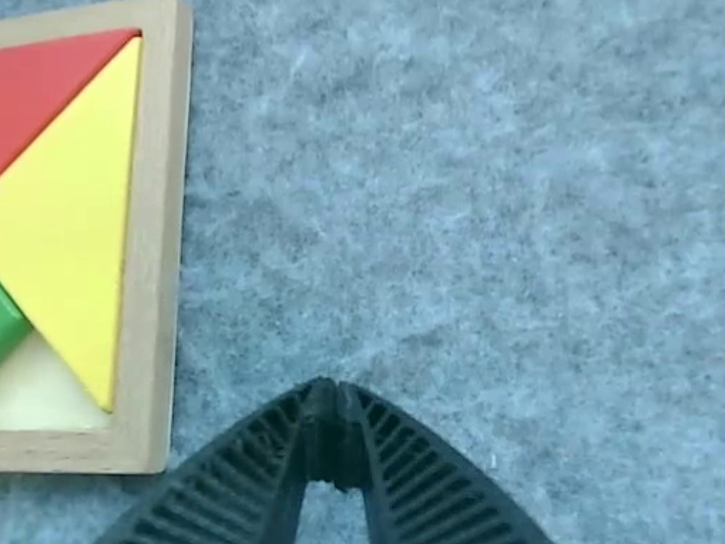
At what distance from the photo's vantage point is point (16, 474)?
6.23 inches

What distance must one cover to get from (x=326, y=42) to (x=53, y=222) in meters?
0.081

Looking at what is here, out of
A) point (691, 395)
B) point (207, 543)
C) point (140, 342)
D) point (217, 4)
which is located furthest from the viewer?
point (217, 4)

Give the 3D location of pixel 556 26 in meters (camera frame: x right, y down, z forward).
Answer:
(0.045, -0.057, 0.150)

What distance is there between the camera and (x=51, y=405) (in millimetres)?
157

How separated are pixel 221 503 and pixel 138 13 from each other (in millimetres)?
132

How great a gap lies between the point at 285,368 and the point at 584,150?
8.4cm

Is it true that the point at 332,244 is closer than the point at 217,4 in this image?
Yes

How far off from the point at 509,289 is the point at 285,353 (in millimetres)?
53

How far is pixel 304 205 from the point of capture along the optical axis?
0.509 feet

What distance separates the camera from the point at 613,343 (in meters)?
0.133

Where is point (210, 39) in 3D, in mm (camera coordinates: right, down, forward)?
(-40, -62, 172)

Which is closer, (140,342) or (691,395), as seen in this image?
(691,395)

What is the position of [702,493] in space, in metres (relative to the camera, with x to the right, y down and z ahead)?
(0.066, 0.043, 0.124)

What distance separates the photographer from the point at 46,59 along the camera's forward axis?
17.1 cm

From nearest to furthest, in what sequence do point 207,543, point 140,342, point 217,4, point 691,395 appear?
point 207,543, point 691,395, point 140,342, point 217,4

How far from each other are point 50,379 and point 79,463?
24 mm

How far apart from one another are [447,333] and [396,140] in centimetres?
4.8

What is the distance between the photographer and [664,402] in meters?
0.129

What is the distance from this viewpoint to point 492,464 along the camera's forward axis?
0.134 meters

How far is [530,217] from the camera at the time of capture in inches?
5.61

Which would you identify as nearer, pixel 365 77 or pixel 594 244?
pixel 594 244

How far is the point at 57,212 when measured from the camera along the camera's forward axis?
16.0 cm
